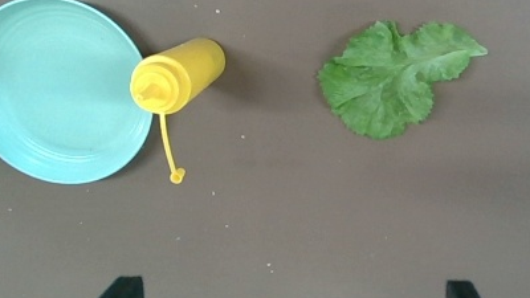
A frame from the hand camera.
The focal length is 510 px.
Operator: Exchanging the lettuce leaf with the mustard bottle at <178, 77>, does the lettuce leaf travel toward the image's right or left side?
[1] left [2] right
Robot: 1
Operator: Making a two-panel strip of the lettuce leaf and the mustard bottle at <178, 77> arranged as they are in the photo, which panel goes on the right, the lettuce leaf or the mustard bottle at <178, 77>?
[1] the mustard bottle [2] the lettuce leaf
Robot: 2
